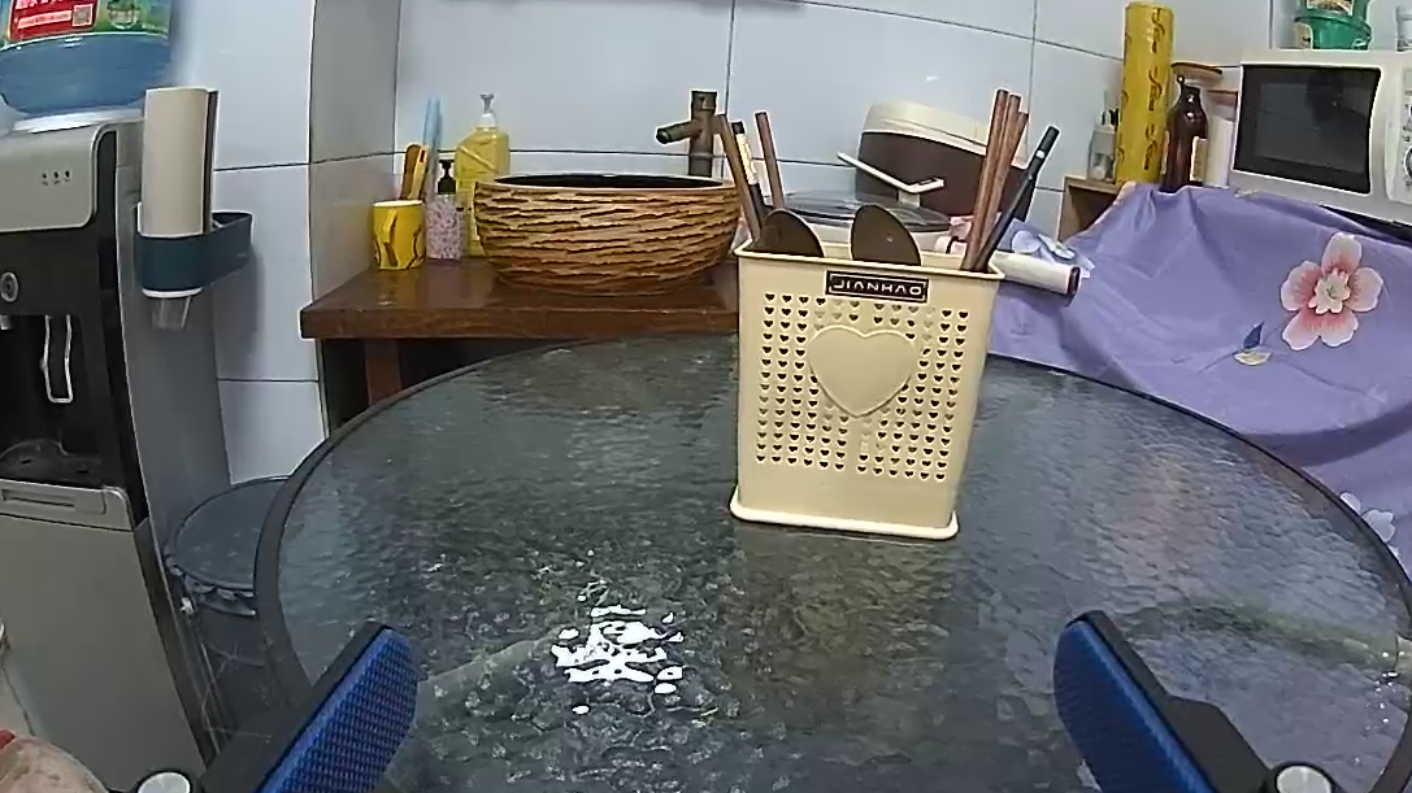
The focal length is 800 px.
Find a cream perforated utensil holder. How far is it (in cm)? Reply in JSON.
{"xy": [857, 360], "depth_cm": 42.0}
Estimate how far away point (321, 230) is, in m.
0.97
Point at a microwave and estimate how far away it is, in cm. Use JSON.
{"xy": [1348, 131], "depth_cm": 83.5}
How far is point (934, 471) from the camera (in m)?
0.44
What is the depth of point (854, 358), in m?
0.42
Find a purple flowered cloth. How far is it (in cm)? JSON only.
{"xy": [1284, 301], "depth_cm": 87.4}
